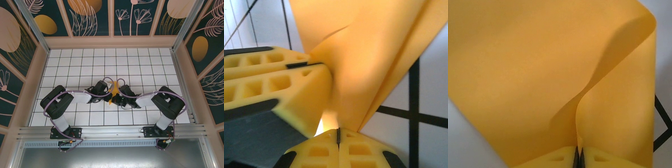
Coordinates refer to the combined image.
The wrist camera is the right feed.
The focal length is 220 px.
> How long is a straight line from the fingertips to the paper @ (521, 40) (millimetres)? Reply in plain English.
Something like 55 mm.
